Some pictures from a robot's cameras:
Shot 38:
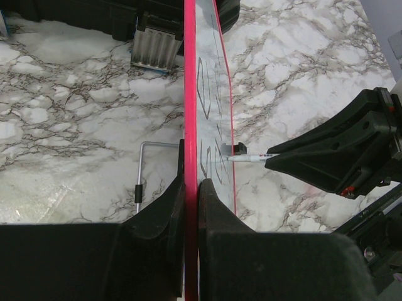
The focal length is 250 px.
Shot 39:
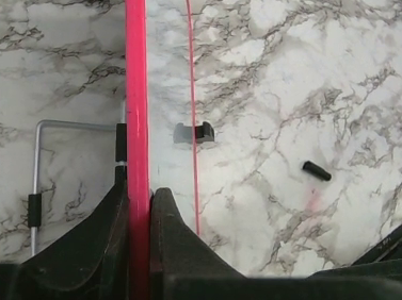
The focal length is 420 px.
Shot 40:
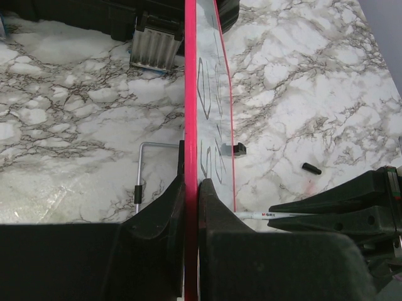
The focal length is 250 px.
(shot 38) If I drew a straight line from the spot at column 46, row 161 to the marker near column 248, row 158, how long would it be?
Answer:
about 0.261m
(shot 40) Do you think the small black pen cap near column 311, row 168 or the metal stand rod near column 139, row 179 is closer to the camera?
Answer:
the metal stand rod
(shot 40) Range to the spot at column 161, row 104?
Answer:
about 0.391m
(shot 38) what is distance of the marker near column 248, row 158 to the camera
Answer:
about 0.296m
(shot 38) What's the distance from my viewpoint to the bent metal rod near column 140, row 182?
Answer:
about 0.355m
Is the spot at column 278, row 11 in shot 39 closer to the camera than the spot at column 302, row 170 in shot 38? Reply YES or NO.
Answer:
NO
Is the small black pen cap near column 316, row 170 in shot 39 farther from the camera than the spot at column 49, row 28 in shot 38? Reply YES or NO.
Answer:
YES
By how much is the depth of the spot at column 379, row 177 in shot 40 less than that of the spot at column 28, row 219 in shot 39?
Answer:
0.098m
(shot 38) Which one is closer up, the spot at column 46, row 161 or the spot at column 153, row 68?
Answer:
the spot at column 46, row 161
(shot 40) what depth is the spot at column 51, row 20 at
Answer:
about 0.352m
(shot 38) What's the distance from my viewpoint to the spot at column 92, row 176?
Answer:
about 0.336m
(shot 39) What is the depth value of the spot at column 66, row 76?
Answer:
about 0.358m
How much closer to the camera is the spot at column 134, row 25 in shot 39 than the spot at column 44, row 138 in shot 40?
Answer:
0.193m
